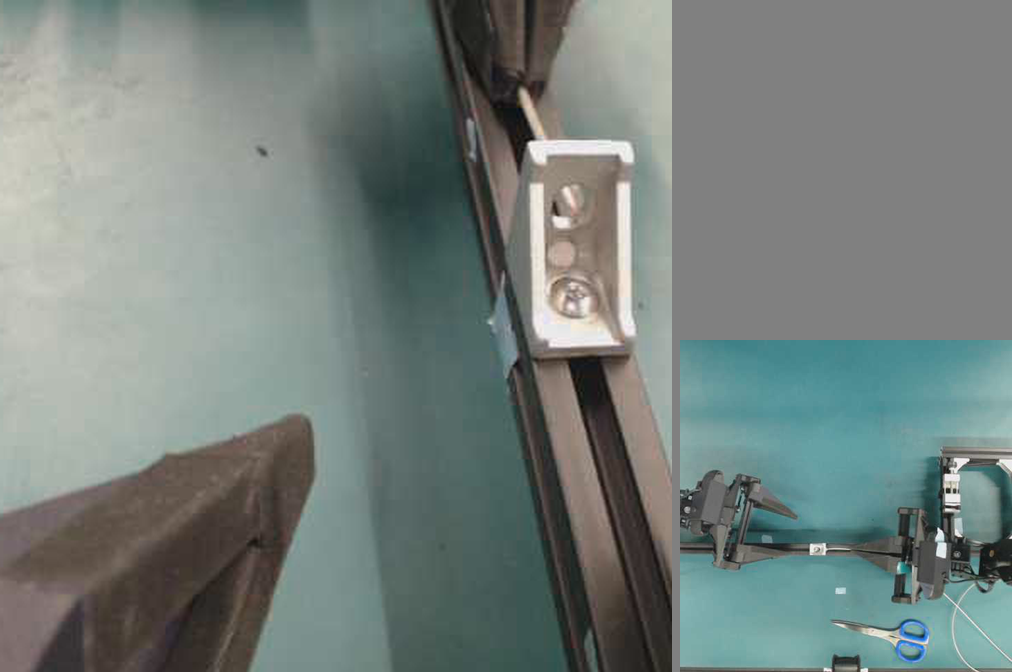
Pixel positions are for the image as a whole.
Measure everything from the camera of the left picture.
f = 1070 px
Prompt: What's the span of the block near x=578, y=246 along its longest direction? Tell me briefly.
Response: 3.7 centimeters, roughly.

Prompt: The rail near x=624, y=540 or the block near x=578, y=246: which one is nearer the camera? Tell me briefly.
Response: The rail, by the look of it.

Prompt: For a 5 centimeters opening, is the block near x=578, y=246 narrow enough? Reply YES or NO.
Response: YES

